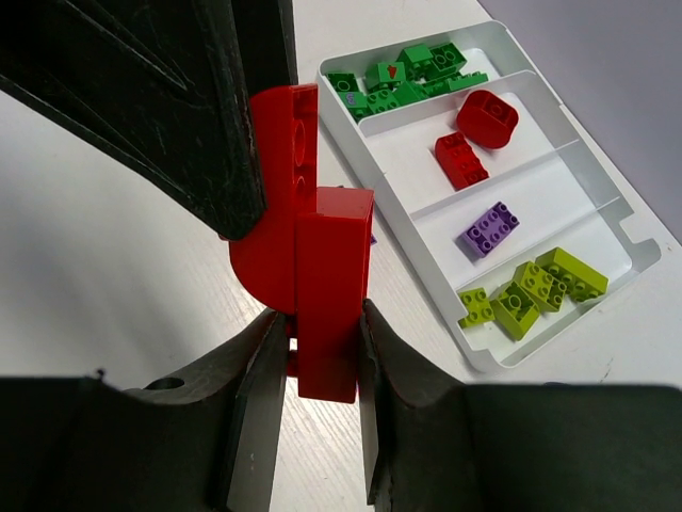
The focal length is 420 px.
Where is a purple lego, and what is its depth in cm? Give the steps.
Location: (496, 224)
Opposite edges: (479, 218), (500, 240)
Apparent size = √((500 − 479)² + (240 − 218)²) = 30 px
Physical size ≈ 3.0 cm
Depth = focal length × physical size / apparent size = 420 × 3.0 / 30 = 42.0 cm
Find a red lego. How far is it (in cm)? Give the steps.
Location: (486, 120)
Opposite edges: (462, 106), (511, 133)
Apparent size = √((511 − 462)² + (133 − 106)²) = 56 px
Physical size ≈ 6.0 cm
Depth = focal length × physical size / apparent size = 420 × 6.0 / 56 = 45.0 cm
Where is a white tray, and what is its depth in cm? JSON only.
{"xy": [548, 176], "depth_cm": 48.9}
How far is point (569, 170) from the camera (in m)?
0.50
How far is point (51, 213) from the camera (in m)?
0.33
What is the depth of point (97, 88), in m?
0.10
